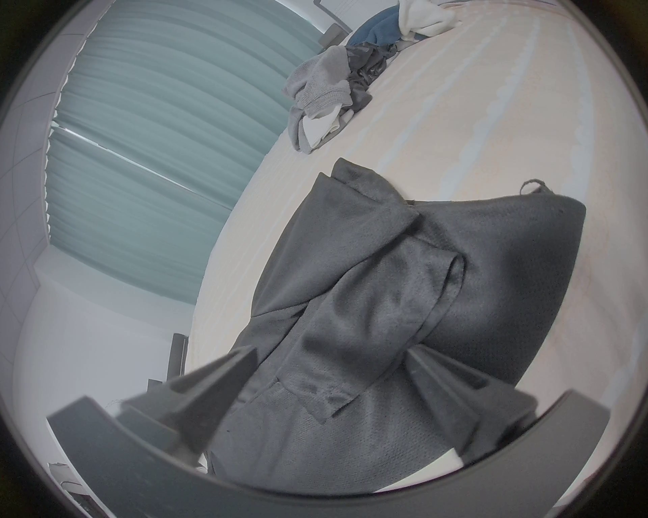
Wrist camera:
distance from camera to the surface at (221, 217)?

1.530 meters

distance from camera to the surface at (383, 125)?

0.177 meters

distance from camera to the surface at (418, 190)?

0.117 meters

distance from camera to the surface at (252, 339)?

0.197 meters

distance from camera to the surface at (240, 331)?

0.272 meters

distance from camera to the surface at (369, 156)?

0.175 meters

